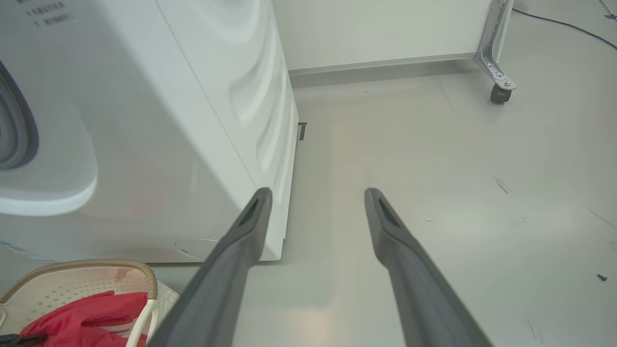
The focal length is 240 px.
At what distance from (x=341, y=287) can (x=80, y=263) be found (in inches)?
16.69

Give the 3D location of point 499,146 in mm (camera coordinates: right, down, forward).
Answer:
(470, -100, 555)

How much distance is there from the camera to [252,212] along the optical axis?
9.6 cm

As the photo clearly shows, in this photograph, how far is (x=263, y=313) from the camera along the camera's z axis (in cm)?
41.5

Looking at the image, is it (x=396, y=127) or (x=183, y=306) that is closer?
(x=183, y=306)

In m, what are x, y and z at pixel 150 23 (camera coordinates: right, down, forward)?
(-0.111, -0.119, 0.168)

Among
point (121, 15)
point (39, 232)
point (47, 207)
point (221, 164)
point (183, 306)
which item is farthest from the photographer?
point (39, 232)

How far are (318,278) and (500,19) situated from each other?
2.780 feet

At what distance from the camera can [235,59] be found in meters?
0.310

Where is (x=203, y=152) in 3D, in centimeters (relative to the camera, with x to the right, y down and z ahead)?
(-9.7, -3.4, 22.6)

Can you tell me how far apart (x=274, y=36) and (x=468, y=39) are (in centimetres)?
57.9

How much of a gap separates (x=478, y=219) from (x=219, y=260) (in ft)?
1.738

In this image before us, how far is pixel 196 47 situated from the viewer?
224 millimetres

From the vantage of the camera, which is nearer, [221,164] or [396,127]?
[221,164]

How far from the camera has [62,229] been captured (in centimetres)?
36.1

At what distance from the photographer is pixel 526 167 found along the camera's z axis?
503mm

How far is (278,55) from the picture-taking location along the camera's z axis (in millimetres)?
539

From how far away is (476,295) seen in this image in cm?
37.0

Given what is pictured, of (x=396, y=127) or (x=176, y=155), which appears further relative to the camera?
(x=396, y=127)

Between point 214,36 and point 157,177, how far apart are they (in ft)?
0.545

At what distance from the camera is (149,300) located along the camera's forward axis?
305 mm

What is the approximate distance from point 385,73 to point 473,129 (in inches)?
15.65

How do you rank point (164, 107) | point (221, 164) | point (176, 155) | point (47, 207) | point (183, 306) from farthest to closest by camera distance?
point (47, 207) > point (221, 164) > point (176, 155) > point (164, 107) > point (183, 306)
